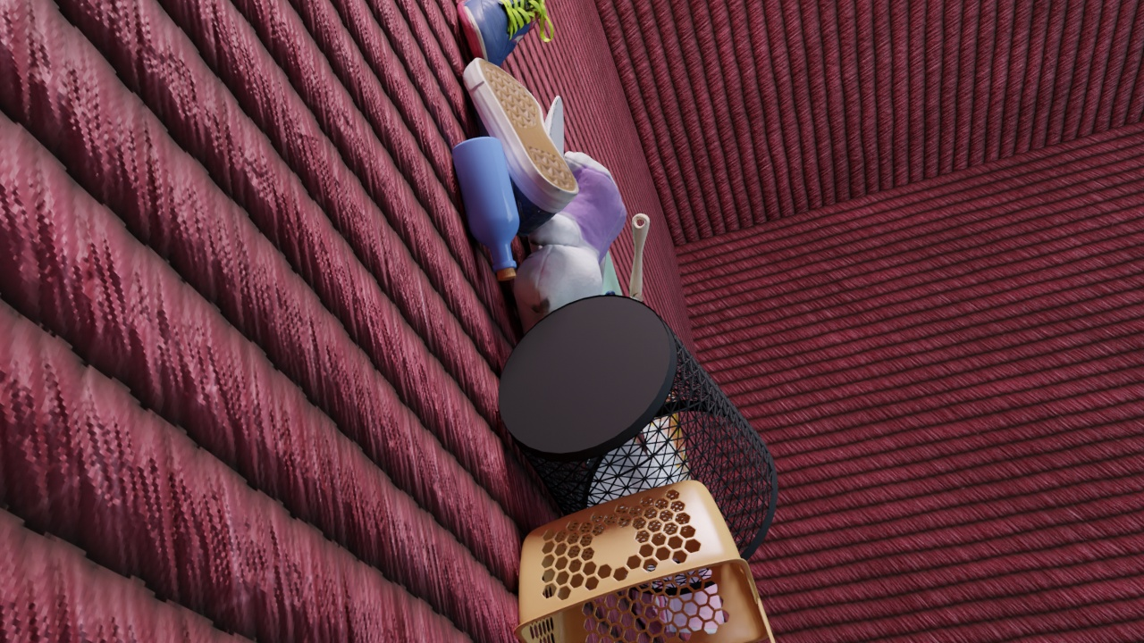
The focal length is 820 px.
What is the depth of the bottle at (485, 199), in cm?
76.5
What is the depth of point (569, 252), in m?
0.829
